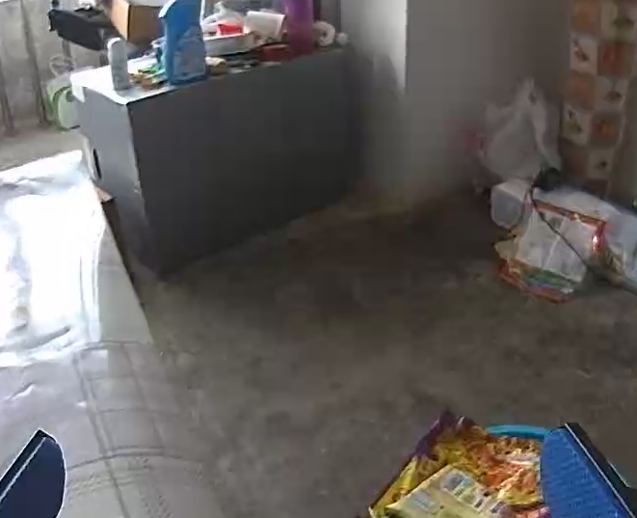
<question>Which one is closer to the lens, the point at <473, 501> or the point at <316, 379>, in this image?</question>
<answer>the point at <473, 501></answer>
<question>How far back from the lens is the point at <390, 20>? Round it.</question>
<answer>around 130 cm</answer>
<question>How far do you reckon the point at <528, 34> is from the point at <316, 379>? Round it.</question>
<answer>around 108 cm</answer>
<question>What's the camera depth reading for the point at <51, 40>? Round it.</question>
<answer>around 212 cm</answer>
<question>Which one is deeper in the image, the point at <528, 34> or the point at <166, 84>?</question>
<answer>the point at <528, 34></answer>
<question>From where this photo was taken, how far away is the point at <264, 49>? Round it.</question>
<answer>around 124 cm</answer>
